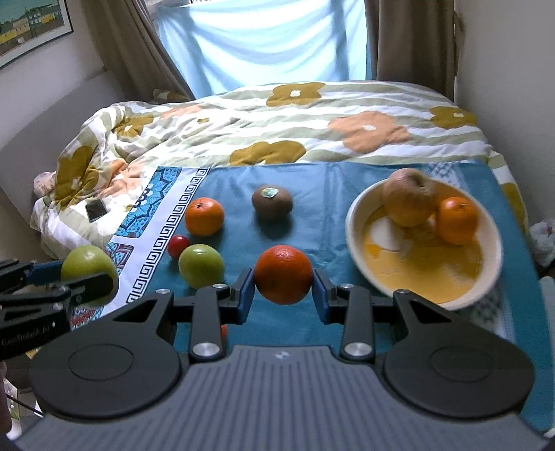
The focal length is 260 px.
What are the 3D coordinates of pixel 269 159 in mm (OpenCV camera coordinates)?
(-35, -170, 815)

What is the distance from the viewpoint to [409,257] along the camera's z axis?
0.28 meters

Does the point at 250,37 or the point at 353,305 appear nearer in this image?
the point at 353,305

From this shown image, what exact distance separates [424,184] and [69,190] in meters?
1.21

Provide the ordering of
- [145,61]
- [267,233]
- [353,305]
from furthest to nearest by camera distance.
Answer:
[145,61] → [267,233] → [353,305]

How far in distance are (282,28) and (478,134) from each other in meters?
1.23

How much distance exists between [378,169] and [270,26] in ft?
4.54

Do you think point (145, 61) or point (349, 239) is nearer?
point (349, 239)

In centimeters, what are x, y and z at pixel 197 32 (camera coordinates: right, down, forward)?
(-53.7, -116.9, 131.3)

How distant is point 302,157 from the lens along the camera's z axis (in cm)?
79.1

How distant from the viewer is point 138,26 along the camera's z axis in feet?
3.73

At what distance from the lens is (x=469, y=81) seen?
36.85 inches

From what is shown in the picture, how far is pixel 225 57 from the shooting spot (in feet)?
4.72

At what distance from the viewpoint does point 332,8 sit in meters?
1.14

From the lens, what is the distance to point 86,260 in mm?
151

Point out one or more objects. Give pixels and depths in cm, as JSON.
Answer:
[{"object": "quilt", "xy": [312, 121], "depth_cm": 93.2}, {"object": "kiwi", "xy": [272, 203], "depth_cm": 34.3}, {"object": "bowl", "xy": [357, 250], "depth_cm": 27.2}, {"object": "teal cloth", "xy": [325, 222], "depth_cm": 34.5}]

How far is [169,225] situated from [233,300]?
1.096 feet

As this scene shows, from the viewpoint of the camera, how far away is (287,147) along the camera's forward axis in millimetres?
832
